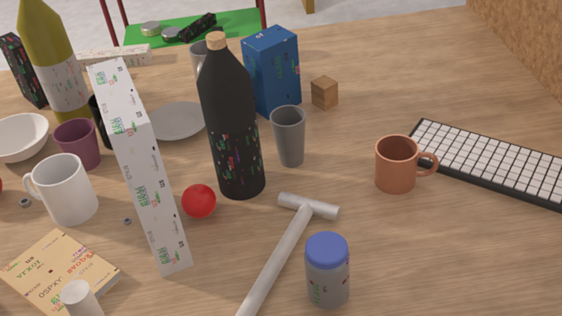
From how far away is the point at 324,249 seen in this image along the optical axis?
29.38 inches

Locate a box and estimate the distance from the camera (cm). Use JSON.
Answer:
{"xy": [22, 69], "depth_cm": 120.7}

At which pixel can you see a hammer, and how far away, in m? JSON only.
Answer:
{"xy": [286, 245], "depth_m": 0.868}

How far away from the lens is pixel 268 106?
3.756 ft

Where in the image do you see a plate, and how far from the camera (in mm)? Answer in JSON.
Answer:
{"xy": [177, 120], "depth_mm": 1188}

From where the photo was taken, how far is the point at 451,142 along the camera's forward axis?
103.4 centimetres

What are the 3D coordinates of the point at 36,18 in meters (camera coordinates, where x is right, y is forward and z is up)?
(-0.479, 1.058, 0.273)

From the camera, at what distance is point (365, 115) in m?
1.149

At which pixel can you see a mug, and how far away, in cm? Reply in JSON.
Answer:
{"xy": [66, 195], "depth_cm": 93.2}

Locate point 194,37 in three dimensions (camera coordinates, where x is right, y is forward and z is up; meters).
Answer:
(-0.348, 2.166, 0.483)

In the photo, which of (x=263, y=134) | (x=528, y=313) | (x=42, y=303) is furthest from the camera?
(x=263, y=134)

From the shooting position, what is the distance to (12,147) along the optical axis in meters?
1.167

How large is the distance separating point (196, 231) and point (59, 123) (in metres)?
0.499

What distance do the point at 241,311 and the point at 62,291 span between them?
0.838 ft

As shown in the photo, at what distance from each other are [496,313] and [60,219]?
73.6 centimetres

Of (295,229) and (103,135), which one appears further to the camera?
(103,135)

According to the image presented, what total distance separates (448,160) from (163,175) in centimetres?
53.3

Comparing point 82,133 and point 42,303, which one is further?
point 82,133

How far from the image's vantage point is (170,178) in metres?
1.051

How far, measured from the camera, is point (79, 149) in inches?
41.04

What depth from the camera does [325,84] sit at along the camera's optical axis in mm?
1147
